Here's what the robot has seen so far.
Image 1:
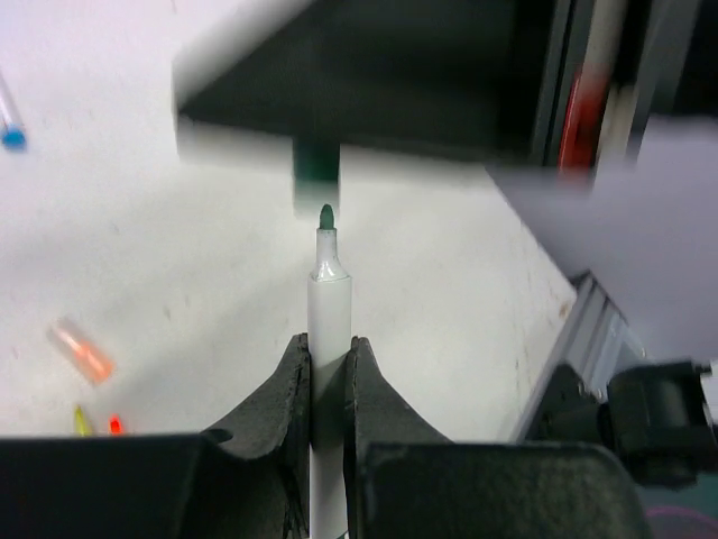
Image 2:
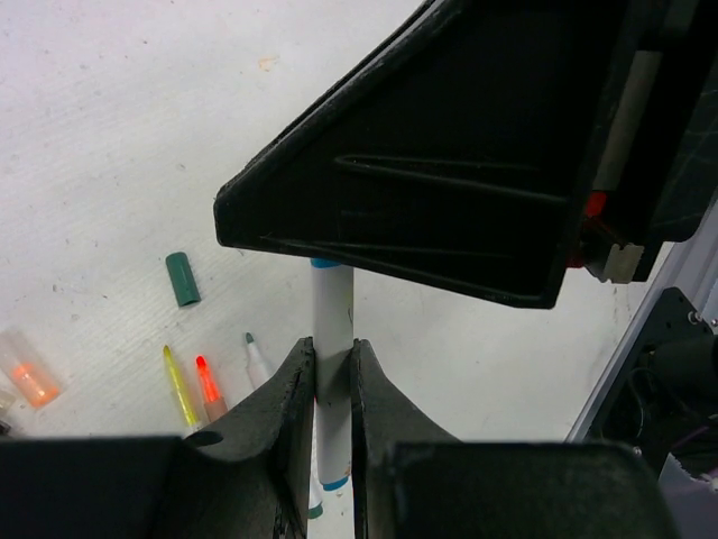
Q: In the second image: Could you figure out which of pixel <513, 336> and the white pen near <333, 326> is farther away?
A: pixel <513, 336>
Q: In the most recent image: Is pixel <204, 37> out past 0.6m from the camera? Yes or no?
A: no
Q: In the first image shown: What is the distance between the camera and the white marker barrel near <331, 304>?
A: 0.116m
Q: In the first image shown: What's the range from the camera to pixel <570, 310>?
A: 0.575m
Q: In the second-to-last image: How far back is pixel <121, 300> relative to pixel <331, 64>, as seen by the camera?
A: 0.173m
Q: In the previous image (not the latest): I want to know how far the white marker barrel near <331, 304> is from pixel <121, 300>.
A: 0.209m
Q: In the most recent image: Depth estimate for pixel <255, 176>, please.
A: 0.099m
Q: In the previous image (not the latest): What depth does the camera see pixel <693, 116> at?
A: 0.121m
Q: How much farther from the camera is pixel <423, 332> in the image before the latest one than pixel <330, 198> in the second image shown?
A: 0.305m
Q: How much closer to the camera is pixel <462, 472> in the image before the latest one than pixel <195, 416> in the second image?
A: 0.205m
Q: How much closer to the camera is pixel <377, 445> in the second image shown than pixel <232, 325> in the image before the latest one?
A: 0.236m
